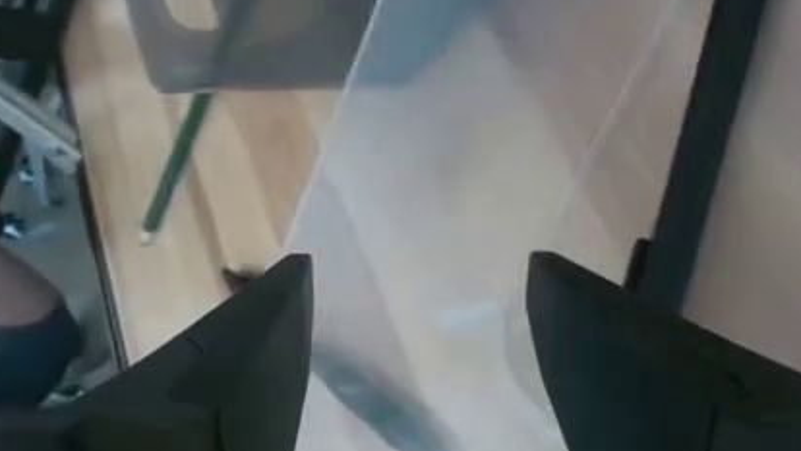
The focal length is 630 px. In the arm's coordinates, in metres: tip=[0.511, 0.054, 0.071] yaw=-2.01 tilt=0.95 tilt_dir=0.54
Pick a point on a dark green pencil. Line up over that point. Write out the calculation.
Dark green pencil: pixel (157, 213)
Going straight down, the gripper lands at: (623, 263)
Error right in the picture ≈ -0.271 m
Error up in the picture ≈ 0.021 m
Picture right, in the arm's axes = (cos(yaw), sin(yaw)) = (cos(-2.01), sin(-2.01)) = (-0.425, -0.905)
Picture up, in the arm's axes = (-sin(yaw), cos(yaw)) = (0.905, -0.425)
Move = error right · picture right + error up · picture up = -0.271 · (-0.425, -0.905) + 0.021 · (0.905, -0.425) = (0.134, 0.236) m
Target = tip + move = (0.511, 0.054) + (0.134, 0.236) = (0.645, 0.290) m
Distance to move = √(0.134² + 0.236²) = 0.271 m
Already lined up (within 0.02 m)? 0.271 ≥ 0.02, so no
